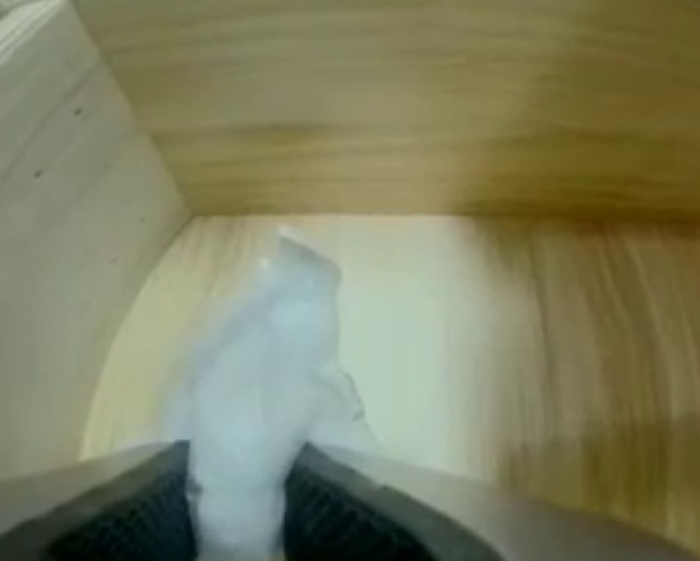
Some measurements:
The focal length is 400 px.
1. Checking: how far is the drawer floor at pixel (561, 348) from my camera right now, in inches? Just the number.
5.2
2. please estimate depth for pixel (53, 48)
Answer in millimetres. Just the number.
62
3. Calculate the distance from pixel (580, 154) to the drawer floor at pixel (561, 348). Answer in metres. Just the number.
0.061
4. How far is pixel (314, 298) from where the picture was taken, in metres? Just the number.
0.112
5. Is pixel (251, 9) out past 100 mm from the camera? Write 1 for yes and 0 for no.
0
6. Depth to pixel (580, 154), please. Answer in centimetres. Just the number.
11.4
